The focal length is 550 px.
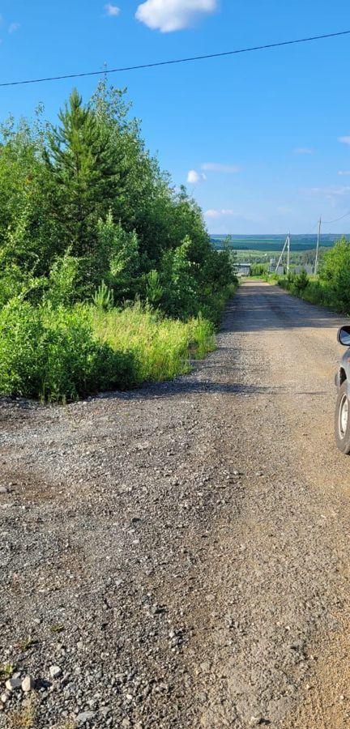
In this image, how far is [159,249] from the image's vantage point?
76.0ft

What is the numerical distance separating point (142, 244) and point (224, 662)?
70.3 ft

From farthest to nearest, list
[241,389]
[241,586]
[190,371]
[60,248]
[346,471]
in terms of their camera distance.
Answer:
[60,248], [190,371], [241,389], [346,471], [241,586]

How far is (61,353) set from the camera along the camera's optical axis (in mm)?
7695

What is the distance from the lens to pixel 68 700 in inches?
87.7

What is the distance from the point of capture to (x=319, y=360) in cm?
1202

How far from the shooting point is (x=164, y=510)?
4.11m

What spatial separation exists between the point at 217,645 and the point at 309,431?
4.05m

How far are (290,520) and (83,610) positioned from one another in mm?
1751

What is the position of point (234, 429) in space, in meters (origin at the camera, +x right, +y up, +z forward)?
(0.69, -0.75, 6.37)

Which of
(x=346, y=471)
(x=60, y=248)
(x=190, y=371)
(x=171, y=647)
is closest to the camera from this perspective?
(x=171, y=647)

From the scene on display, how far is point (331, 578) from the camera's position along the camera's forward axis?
3.20 meters

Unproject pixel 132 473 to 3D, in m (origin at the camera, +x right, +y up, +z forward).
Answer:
(-0.38, -0.97, 4.88)

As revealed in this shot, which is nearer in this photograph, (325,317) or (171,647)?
(171,647)

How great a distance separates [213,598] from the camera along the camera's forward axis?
2971mm

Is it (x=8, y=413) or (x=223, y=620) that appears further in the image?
(x=8, y=413)

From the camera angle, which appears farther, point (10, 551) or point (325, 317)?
point (325, 317)

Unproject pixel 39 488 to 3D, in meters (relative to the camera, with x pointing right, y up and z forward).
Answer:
(-1.11, -1.01, 4.49)

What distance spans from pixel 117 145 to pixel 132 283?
1300 centimetres

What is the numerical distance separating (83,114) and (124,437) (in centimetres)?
1844

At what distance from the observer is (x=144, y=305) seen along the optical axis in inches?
684

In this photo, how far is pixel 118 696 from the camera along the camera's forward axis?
225 cm

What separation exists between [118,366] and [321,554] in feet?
17.6
